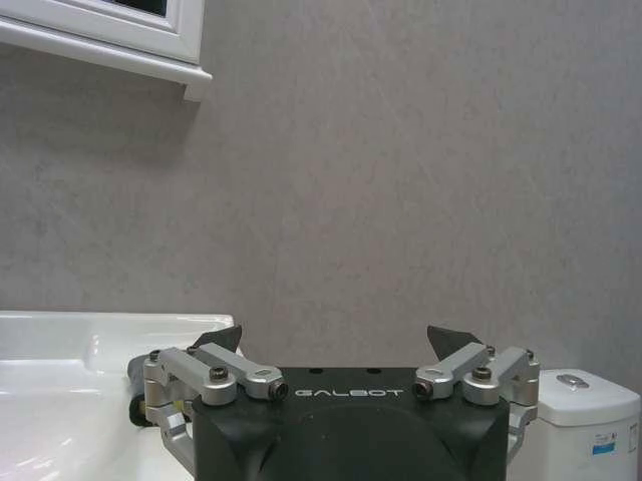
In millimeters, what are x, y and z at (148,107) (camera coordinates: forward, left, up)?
(637, 273, 221)

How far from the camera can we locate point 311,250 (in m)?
0.770

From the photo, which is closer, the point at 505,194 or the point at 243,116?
the point at 243,116

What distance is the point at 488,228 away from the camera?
36.97 inches

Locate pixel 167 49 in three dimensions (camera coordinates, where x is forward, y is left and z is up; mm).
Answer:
(535, 206, 266)

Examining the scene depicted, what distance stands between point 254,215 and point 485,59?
64.5 centimetres

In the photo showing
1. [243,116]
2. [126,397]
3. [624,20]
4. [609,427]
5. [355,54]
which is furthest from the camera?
[624,20]

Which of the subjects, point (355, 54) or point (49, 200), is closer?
point (49, 200)

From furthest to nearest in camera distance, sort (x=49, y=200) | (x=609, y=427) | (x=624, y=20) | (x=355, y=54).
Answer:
1. (x=624, y=20)
2. (x=609, y=427)
3. (x=355, y=54)
4. (x=49, y=200)

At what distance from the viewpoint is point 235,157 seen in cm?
69.8

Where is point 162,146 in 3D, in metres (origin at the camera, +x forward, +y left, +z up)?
(0.650, 0.257, 0.160)

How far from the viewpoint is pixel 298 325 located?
30.48 inches

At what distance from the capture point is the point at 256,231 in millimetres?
725

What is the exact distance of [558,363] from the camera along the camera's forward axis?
107.5cm

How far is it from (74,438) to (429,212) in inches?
29.20

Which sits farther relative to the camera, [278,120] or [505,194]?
[505,194]

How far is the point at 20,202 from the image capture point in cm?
58.2

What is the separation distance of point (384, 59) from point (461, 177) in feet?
1.026

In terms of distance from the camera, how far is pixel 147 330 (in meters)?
0.638

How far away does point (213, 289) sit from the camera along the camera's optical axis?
704mm

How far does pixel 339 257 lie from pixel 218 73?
405 mm

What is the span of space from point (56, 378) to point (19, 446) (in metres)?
0.089

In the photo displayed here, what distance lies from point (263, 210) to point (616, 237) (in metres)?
1.048
